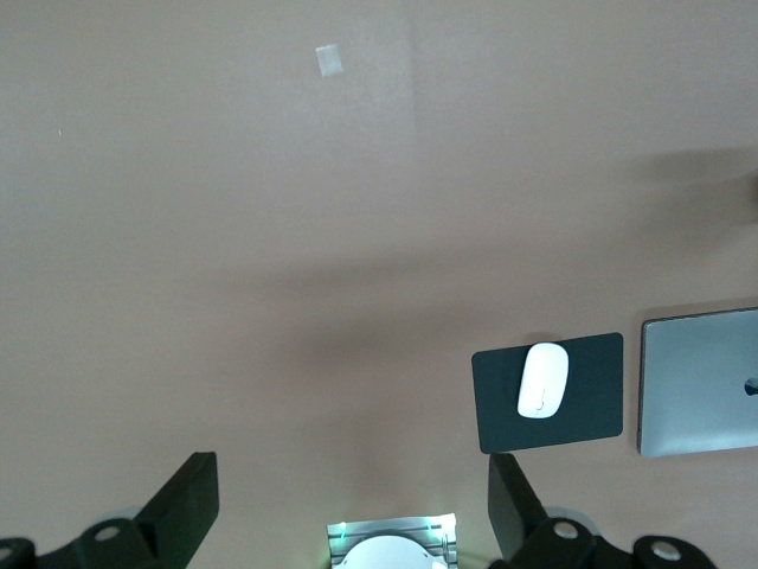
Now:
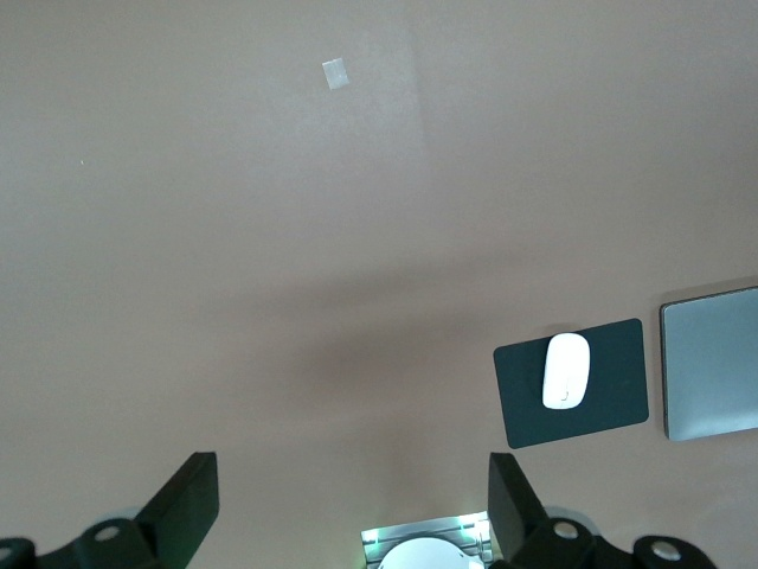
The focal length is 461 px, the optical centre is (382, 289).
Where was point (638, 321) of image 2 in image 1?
[620, 336]
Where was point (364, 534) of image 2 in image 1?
[330, 527]
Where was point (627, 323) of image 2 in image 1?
[608, 336]
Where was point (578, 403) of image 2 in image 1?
[553, 413]
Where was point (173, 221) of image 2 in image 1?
[153, 200]
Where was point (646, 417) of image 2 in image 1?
[619, 432]
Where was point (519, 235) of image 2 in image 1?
[506, 240]
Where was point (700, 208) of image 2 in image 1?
[691, 226]
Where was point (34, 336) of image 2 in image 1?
[4, 308]
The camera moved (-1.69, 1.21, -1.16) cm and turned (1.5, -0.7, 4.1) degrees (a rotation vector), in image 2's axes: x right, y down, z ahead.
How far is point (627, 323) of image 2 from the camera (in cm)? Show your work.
In image 1: (608, 336)
Lens distortion: small
Without the rotation = (608, 336) rotated by (-1.5, 0.7, -4.1) degrees = (619, 332)
Parallax in y = 332 - 323 = 9 px, too small to triangulate
Depth ≈ 62.0 cm
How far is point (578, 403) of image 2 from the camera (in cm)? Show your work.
In image 1: (553, 413)
Lens distortion: small
Without the rotation = (553, 413) rotated by (-1.5, 0.7, -4.1) degrees = (570, 414)
Parallax in y = 414 - 403 = 11 px
Pixels from centre = 414 - 289 = 125 px
Depth = (focal length × move down - pixels from centre × move ahead) / parallax = (461 × 1.21 - 125 × (-1.16)) / 11 = (557.81 - (-145)) / 11 = 702.81 / 11 = 63.9 cm
